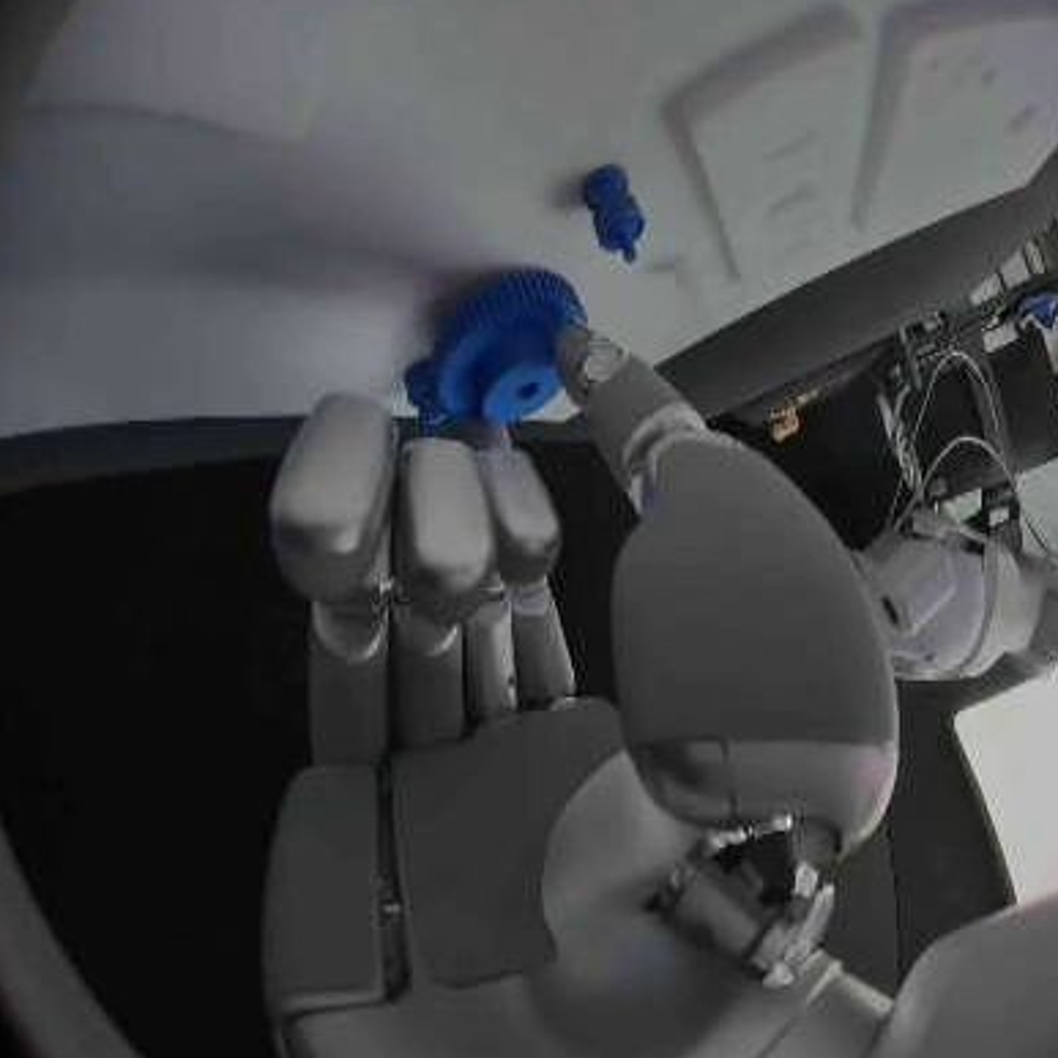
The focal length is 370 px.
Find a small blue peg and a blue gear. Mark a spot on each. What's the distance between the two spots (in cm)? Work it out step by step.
Small blue peg: pixel (608, 192), depth ~ 8.3 cm
Blue gear: pixel (493, 354), depth ~ 11.8 cm
Offset across the image ~ 4.4 cm
Depth offset = 11.8 - 8.3 = 3.5 cm
Straight-line distance = sqrt(offset across the image**2 + depth offset**2) = sqrt(4.4**2 + 3.5**2) = 5.6 cm
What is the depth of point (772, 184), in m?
0.10
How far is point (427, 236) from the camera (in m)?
0.08
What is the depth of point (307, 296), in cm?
8.1
